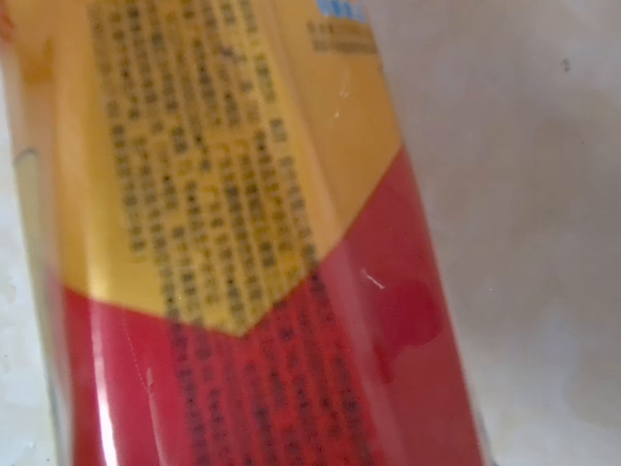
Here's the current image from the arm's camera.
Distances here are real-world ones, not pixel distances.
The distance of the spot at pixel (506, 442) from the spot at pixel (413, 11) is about 5.1 in.
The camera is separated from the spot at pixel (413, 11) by 5.6 in.
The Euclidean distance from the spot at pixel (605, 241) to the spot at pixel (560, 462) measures 2.5 in.
